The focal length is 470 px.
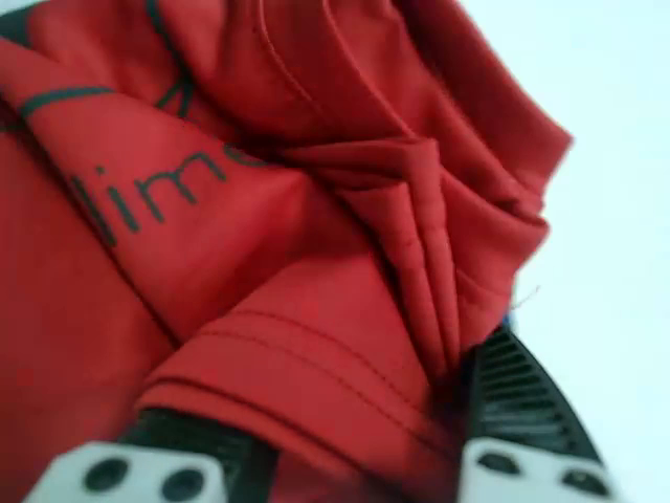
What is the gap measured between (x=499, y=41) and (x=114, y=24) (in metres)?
0.149

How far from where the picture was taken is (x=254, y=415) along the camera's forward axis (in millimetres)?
87

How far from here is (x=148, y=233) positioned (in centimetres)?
12.2

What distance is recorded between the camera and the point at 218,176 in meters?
0.128

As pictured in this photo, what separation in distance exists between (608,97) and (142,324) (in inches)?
8.16

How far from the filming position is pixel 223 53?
0.129 meters

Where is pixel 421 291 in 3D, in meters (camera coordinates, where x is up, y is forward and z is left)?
(-0.010, 0.114, -0.019)

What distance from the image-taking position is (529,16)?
8.01 inches

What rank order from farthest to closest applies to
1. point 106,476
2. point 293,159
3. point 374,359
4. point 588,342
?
point 588,342 > point 293,159 > point 374,359 > point 106,476

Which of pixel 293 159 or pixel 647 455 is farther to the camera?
pixel 647 455

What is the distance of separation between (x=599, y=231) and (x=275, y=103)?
15.2 cm

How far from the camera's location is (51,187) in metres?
0.130

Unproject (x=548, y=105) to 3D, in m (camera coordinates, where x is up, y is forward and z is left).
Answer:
(0.063, 0.203, -0.087)

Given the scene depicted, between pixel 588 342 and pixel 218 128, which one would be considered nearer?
pixel 218 128

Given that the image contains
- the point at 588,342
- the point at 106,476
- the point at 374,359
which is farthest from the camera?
the point at 588,342

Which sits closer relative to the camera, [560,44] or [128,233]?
[128,233]

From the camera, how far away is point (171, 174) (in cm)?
12.6

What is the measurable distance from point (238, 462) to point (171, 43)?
0.364 feet

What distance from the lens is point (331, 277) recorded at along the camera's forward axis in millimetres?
114

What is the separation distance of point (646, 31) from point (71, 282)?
25.0 cm

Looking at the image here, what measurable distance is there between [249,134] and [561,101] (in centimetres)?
14.1

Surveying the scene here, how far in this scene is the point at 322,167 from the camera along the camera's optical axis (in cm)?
12.9

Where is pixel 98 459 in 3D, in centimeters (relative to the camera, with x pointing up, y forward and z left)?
(-3.3, 7.5, 3.9)
